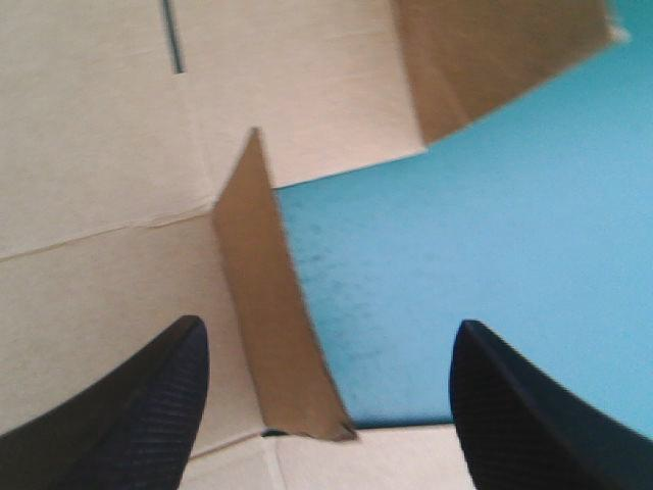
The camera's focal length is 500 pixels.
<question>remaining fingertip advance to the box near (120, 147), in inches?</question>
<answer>4.6 inches or so.</answer>
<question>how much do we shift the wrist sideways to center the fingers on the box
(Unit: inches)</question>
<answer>3.6 inches left, roughly.</answer>
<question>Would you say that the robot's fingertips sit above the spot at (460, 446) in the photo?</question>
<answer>Yes.</answer>
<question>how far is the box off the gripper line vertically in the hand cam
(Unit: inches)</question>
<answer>Should be 1.0 inches up.</answer>
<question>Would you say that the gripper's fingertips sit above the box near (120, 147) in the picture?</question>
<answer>No.</answer>
